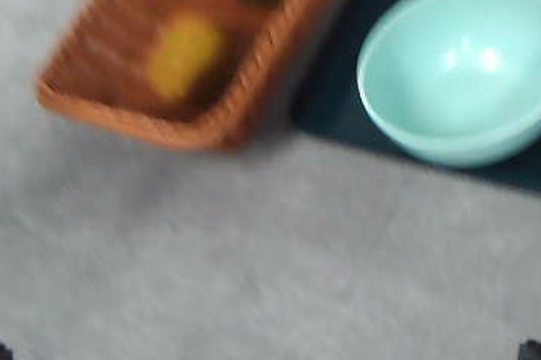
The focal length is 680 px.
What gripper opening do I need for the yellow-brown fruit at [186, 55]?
6.3 centimeters
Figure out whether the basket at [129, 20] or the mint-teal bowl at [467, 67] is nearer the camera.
The mint-teal bowl, I think.
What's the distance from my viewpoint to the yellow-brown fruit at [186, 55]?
It's roughly 48.1 centimeters from the lens.
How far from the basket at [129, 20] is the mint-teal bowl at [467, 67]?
Best guess: 27.9 centimeters.
